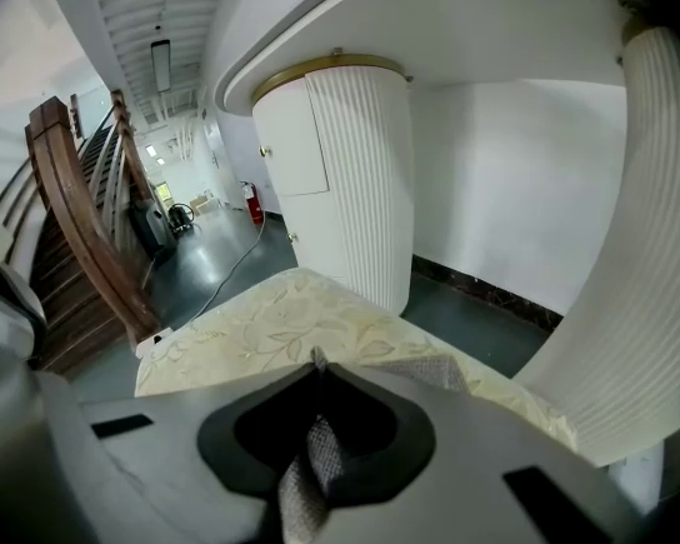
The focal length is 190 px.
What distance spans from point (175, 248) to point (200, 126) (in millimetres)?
2726

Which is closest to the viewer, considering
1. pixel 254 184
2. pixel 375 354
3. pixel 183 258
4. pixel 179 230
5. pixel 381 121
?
pixel 375 354

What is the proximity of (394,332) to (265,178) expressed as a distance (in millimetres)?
1910

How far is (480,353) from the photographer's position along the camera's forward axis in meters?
0.505

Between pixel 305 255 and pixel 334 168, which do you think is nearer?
pixel 334 168

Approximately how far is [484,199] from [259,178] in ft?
6.293

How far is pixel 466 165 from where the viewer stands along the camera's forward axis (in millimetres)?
500

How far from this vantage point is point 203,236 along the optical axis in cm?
198.0

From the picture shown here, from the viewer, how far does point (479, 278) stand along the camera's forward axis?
64.8cm

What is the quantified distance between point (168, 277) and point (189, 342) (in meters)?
1.705

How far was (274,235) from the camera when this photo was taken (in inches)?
60.75

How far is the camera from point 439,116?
1.544 ft

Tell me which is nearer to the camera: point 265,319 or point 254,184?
point 265,319

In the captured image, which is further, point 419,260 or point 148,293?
point 148,293

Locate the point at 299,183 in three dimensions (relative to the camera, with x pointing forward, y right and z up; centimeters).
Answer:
(37.2, -8.4, 19.0)

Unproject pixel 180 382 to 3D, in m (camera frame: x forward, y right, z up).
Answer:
(0.107, -0.125, -0.089)

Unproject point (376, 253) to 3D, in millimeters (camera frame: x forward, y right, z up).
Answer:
(456, 90, 45)

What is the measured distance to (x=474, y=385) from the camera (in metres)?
0.104

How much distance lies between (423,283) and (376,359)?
0.766 metres

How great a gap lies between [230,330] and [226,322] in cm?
1.5

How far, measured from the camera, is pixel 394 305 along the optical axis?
595 mm

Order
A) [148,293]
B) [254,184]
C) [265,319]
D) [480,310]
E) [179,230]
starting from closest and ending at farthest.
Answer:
1. [265,319]
2. [480,310]
3. [148,293]
4. [254,184]
5. [179,230]

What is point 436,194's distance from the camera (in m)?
0.629
